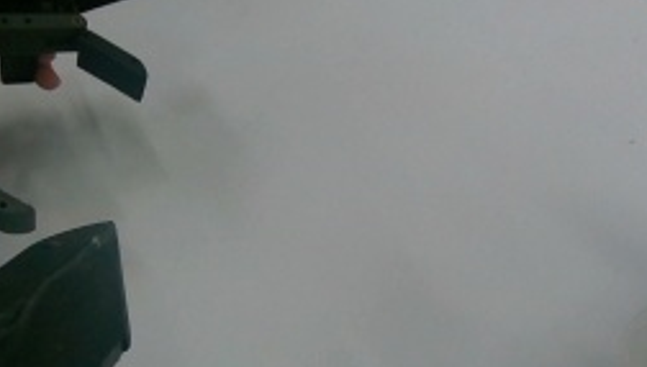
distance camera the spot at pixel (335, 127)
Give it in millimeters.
335 mm.
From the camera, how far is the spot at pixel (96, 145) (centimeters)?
35.3 cm.
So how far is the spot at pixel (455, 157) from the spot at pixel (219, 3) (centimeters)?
25.3 cm.
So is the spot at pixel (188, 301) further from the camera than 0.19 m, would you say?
Yes.
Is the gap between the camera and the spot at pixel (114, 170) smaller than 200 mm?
No.
